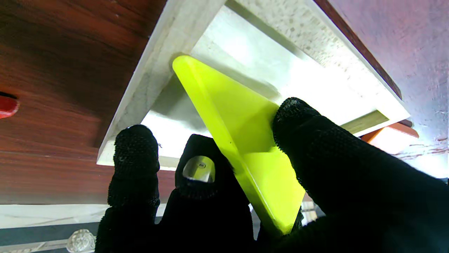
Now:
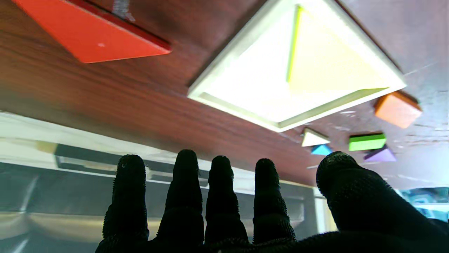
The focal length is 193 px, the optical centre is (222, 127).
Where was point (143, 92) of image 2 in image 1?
[30, 160]
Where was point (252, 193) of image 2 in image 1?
hidden
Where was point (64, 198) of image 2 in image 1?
out of view
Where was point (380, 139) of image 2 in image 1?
hidden
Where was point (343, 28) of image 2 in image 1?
[330, 46]
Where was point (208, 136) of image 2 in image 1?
[161, 186]
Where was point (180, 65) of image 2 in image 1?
[62, 124]
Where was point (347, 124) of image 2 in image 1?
hidden
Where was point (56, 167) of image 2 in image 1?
out of view
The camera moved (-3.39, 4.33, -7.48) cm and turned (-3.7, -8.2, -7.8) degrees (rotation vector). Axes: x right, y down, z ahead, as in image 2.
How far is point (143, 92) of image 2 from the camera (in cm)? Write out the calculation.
Same point in image 1: (30, 160)
Lens distortion: small
With the camera's turn undone = (30, 160) rotated by (3.7, 8.2, 7.8) degrees = (78, 123)
Parallax in x = 78 - 143 = -65 px
Pixels from centre = 78 - 222 = -144 px
Depth = (focal length * move right - pixels from centre * move ahead) / parallax = (193 * (-3.39) - (-144) * (-7.48)) / (-65) = (-654.27 - 1077.12) / (-65) = -1731.39 / (-65) = 26.6 cm
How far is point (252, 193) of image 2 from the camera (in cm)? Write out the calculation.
Same point in image 1: hidden, so can't triangulate
Estimated depth: about 67.4 cm
